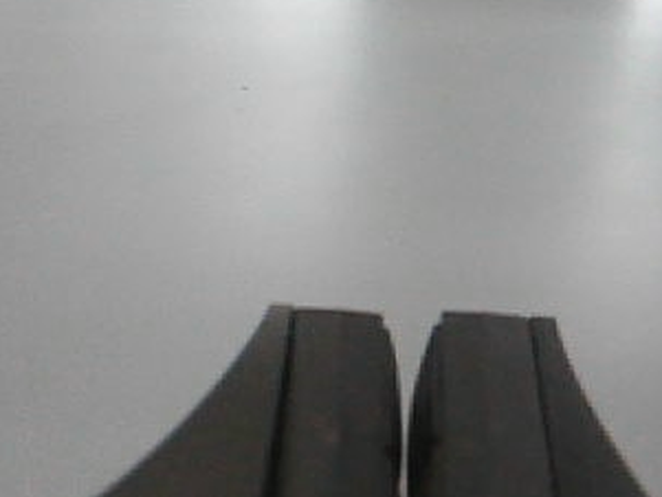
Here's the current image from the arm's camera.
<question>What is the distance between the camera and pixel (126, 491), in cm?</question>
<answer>That's 9.6 centimeters.</answer>
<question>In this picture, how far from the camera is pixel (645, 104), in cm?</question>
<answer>About 223.2 centimeters.</answer>
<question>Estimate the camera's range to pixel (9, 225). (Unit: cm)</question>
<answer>I'd say 177.8 centimeters.</answer>
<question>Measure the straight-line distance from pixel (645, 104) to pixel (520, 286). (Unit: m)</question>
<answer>About 0.744 meters.</answer>
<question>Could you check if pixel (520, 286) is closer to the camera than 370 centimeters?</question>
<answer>Yes</answer>
